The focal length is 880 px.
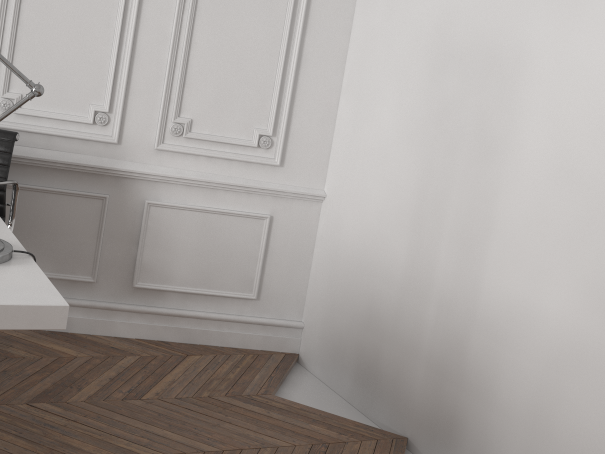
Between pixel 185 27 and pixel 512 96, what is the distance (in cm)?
154

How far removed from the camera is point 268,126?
408 centimetres

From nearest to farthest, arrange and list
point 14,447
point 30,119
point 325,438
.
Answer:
1. point 14,447
2. point 325,438
3. point 30,119

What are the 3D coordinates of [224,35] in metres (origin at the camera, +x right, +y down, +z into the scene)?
(-0.35, -0.87, 3.95)

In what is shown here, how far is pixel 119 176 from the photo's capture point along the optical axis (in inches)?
157

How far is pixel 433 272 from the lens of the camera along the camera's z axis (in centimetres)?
351

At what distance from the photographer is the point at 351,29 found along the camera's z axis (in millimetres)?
4079

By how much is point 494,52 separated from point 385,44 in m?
0.70

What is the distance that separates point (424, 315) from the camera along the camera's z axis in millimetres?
3544

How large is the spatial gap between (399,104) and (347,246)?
2.31ft

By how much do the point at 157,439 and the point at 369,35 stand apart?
196 centimetres

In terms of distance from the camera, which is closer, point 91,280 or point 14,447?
point 14,447

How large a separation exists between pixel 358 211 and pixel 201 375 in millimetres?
983

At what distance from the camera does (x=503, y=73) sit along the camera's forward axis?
3.20 metres

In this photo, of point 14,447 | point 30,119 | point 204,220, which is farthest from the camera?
point 204,220

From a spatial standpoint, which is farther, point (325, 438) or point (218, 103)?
point (218, 103)

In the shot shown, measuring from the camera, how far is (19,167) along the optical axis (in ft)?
12.7

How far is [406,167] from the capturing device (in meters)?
3.68

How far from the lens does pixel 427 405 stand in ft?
11.5

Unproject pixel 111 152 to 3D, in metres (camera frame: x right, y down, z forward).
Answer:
(-0.86, -0.33, 3.95)

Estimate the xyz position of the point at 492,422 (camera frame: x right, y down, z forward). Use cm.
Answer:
(66, 67, 320)

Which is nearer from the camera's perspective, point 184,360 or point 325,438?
point 325,438

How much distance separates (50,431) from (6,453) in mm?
221
